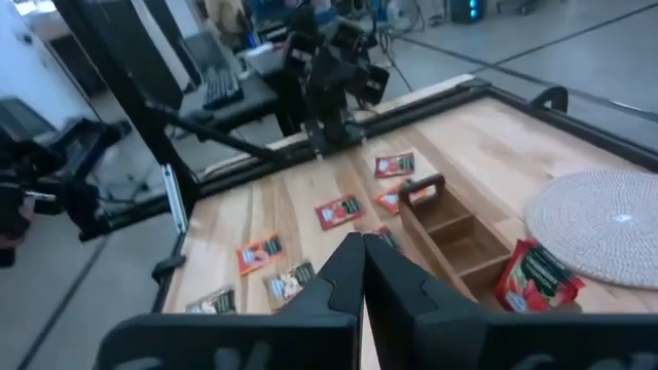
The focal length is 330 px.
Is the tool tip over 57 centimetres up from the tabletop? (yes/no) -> no
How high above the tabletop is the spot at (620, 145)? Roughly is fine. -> 2 centimetres
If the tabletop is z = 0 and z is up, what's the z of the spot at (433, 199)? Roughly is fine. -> 3 centimetres
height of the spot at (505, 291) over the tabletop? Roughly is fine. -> 3 centimetres
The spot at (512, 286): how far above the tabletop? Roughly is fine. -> 4 centimetres
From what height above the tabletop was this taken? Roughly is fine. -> 35 centimetres
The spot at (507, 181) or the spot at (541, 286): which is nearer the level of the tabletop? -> the spot at (507, 181)
